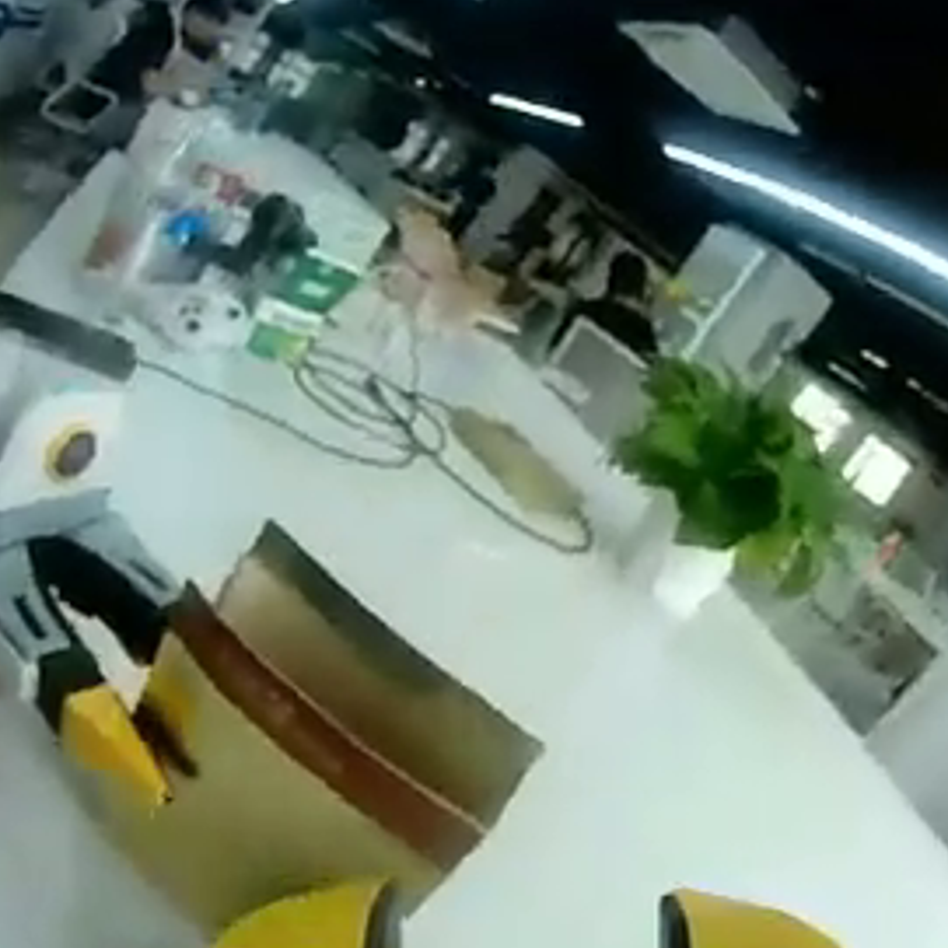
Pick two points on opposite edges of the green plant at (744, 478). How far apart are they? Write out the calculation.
Real span: about 26.8 cm
Endpoints: (637, 427), (833, 521)
Apparent span = sqrt((833 - 637)^2 + (521 - 427)^2) = 217 px
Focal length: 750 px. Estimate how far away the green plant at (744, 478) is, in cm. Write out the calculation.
Distance = focal length * real span / apparent span = 750 * 26.8 / 217 = 92.6 cm
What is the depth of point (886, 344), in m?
5.295
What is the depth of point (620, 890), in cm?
46.0
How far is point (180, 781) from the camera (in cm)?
24.4
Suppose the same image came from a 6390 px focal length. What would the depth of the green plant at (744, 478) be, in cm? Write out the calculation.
Distance = focal length * real span / apparent span = 6390 * 26.8 / 217 = 789.2 cm
